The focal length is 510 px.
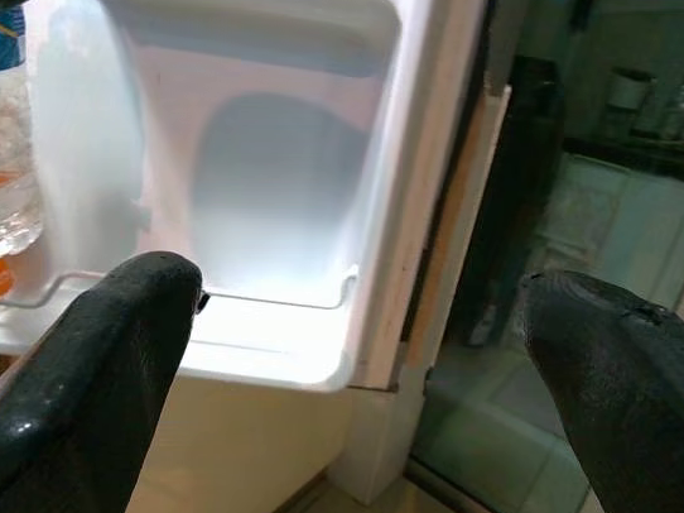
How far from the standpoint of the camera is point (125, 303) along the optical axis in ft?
0.23

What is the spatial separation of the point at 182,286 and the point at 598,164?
1040 mm

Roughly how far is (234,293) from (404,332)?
0.12 m

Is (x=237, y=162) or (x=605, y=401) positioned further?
(x=237, y=162)

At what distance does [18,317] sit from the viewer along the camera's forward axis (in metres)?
0.32

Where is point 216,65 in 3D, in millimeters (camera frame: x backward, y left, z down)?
(-308, 78, -118)

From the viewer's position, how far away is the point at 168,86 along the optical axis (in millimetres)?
312

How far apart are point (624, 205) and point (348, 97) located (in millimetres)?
835

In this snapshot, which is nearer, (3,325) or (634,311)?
(634,311)

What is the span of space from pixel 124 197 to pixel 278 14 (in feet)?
0.53

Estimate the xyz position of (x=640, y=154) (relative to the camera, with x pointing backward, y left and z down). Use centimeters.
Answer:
(-94.7, -54.3, -18.6)

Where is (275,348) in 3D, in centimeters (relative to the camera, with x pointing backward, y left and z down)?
(-33.7, 4.4, 6.0)

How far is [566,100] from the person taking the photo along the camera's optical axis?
0.99 meters

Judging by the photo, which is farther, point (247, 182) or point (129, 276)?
point (247, 182)

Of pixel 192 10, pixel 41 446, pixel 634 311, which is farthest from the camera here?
pixel 192 10

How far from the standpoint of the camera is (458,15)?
0.905 ft

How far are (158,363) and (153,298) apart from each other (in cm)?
1.1

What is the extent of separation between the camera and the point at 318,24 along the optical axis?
0.28 metres

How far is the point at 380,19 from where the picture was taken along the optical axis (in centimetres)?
26.5

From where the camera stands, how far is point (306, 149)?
1.072 ft

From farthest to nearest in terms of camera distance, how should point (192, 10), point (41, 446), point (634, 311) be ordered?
point (192, 10)
point (634, 311)
point (41, 446)

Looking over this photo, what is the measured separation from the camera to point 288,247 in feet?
1.16

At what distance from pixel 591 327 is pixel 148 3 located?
0.982 feet
